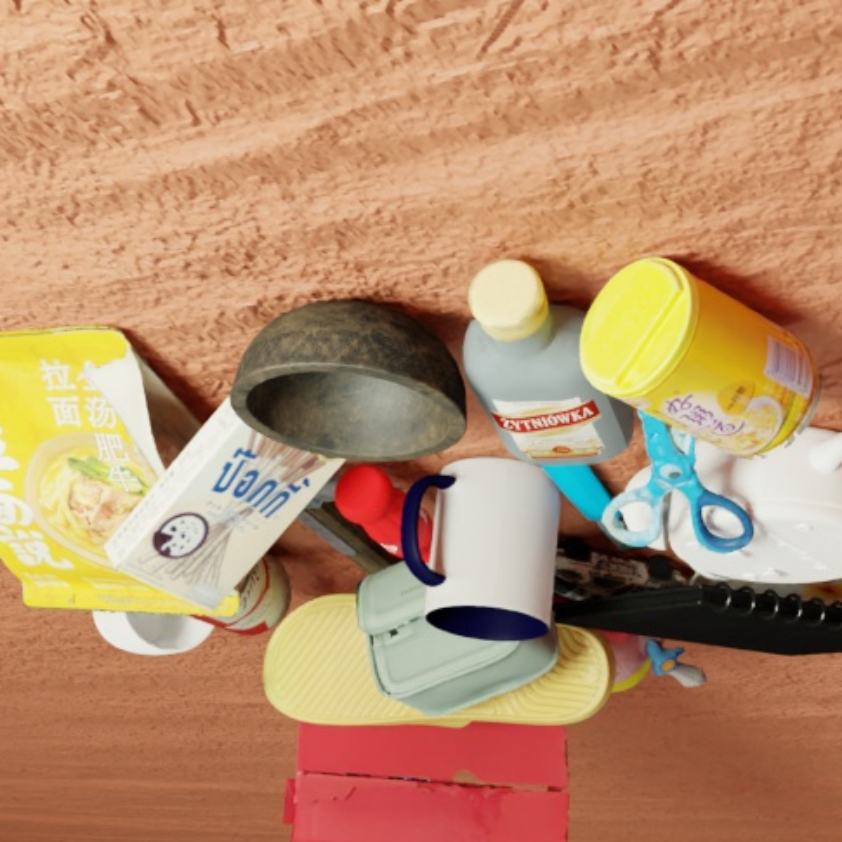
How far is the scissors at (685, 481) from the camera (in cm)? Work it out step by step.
Edge pixels: (618, 494), (747, 544)
Actual size parallel to the image plane ≈ 7.4 cm
Size in the image = sqrt((747 - 618)^2 + (544 - 494)^2) = 138 px
Focal length ≈ 1590 px
Depth = focal length * actual size / size in the image = 1590 * 7.4 / 138 = 85.3 cm
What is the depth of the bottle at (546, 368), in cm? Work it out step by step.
Edge pixels: (492, 262), (594, 464)
Actual size parallel to the image plane ≈ 11.5 cm
Size in the image = sqrt((594 - 492)^2 + (464 - 262)^2) = 226 px
Depth = focal length * actual size / size in the image = 1590 * 11.5 / 226 = 80.9 cm
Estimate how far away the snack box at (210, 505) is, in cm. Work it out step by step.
Edge pixels: (109, 559), (342, 460)
Actual size parallel to the image plane ≈ 14.7 cm
Size in the image = sqrt((342 - 109)^2 + (559 - 460)^2) = 253 px
Depth = focal length * actual size / size in the image = 1590 * 14.7 / 253 = 92.4 cm
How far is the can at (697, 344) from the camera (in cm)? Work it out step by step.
Edge pixels: (591, 303), (811, 414)
Actual size parallel to the image plane ≈ 11.7 cm
Size in the image = sqrt((811 - 591)^2 + (414 - 303)^2) = 246 px
Depth = focal length * actual size / size in the image = 1590 * 11.7 / 246 = 75.6 cm
